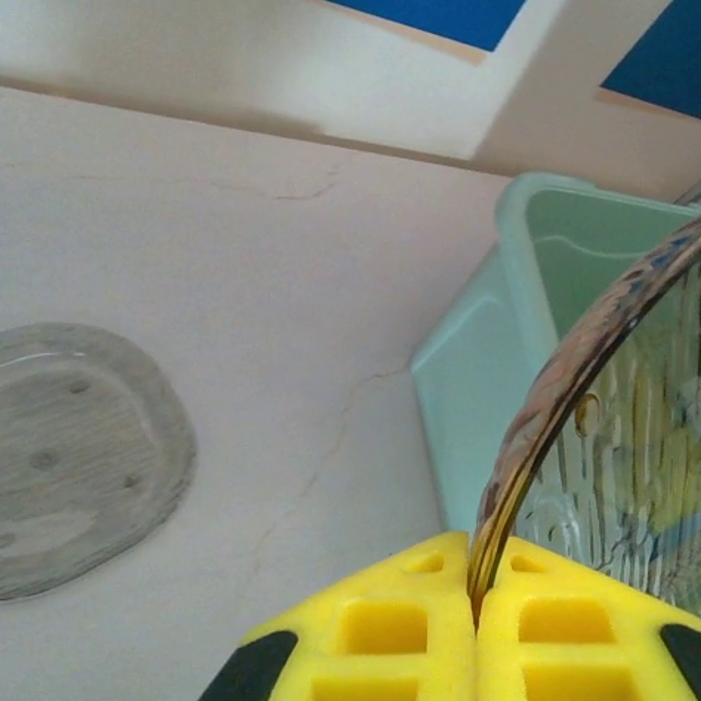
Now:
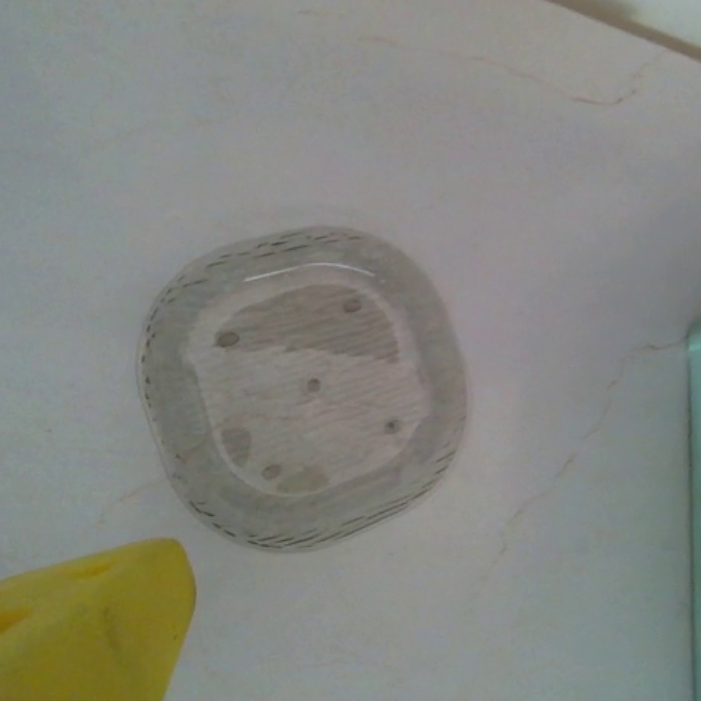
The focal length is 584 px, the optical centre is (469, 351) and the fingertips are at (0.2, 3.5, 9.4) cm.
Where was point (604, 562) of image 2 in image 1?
[363, 560]
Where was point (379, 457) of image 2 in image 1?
[120, 507]
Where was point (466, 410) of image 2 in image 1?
[195, 451]
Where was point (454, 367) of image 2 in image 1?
[179, 419]
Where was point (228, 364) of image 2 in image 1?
out of view
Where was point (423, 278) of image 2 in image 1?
[139, 353]
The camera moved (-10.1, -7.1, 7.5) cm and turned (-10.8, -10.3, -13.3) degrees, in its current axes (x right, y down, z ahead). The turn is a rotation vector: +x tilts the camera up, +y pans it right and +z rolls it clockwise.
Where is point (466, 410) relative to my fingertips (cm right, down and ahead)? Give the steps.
In image 1: (195, 451)
Lens distortion: small
With the camera's turn undone = (195, 451) rotated by (10.8, 10.3, 13.3) degrees = (313, 288)
Parallax in x = 313 - 466 = -153 px
Pixels from centre = 313 - 469 = -156 px
Depth = (focal length * move right - pixels from centre * move ahead) / parallax = (584 * (-10.1) - (-156) * 7.5) / (-153) = (-5898.4 - (-1170)) / (-153) = -4728.4 / (-153) = 30.9 cm
Right of the camera = (x - centre x) * depth / focal length = (466 - 469) * 30.9 / 584 = -0.2 cm
Down from the camera = (y - centre y) * depth / focal length = (410 - 351) * 30.9 / 584 = 3.1 cm
Offset = (right, down, depth) - fingertips = (-0.2, 3.1, 30.9) - (0.2, 3.5, 9.4) = (-0.4, -0.4, 21.5) cm
Would the fingertips close on that exact spot? no
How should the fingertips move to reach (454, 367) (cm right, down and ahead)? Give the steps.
In image 1: (179, 419)
Lens distortion: small
With the camera's turn undone = (179, 419) rotated by (10.8, 10.3, 13.3) degrees = (304, 256)
Parallax in x = 304 - 454 = -150 px
Pixels from centre = 304 - 469 = -165 px
Depth = (focal length * move right - pixels from centre * move ahead) / parallax = (584 * (-10.1) - (-165) * 7.5) / (-150) = (-5898.4 - (-1237.5)) / (-150) = -4660.9 / (-150) = 31.1 cm
Right of the camera = (x - centre x) * depth / focal length = (454 - 469) * 31.1 / 584 = -0.8 cm
Down from the camera = (y - centre y) * depth / focal length = (367 - 351) * 31.1 / 584 = 0.9 cm
Offset = (right, down, depth) - fingertips = (-0.8, 0.9, 31.1) - (0.2, 3.5, 9.4) = (-1.0, -2.6, 21.7) cm
Would the fingertips close on that exact spot? no
